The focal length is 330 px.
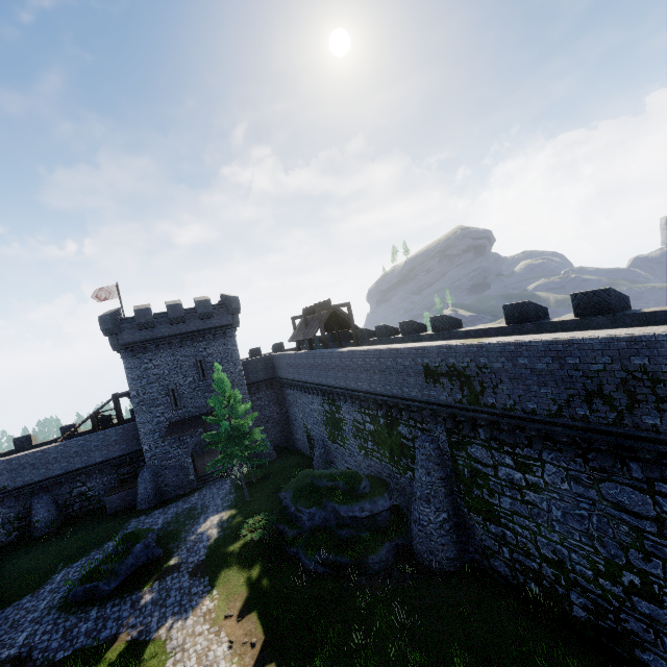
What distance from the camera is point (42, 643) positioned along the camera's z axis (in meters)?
15.3

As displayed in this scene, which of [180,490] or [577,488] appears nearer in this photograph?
[577,488]

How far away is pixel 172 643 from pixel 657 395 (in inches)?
782

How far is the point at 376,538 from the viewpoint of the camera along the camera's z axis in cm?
1688

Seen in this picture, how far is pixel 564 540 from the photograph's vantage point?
444 inches

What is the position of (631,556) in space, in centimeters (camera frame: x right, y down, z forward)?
(855, 639, 958)

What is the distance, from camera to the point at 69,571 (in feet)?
68.9

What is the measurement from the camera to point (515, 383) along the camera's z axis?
36.7ft

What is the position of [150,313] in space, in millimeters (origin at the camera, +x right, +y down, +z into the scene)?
(-16187, -1799, 29516)

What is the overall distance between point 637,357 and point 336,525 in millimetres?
15480

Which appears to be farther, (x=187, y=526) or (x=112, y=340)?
(x=112, y=340)

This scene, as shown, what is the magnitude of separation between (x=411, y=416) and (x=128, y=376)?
2511 cm

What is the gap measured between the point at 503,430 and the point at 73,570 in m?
26.8

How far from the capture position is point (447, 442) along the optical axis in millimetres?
15414

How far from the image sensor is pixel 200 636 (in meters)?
14.3

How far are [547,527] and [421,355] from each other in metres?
7.60

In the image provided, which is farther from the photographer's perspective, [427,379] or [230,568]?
[230,568]

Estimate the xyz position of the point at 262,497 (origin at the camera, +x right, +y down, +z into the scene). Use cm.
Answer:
(-554, 1274, 2588)

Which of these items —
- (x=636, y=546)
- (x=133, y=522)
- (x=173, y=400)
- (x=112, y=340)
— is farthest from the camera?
(x=173, y=400)

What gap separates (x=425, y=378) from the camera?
49.6ft

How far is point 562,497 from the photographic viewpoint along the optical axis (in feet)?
36.3

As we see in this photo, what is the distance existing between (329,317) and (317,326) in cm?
287

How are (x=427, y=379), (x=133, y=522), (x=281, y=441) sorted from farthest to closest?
(x=281, y=441), (x=133, y=522), (x=427, y=379)
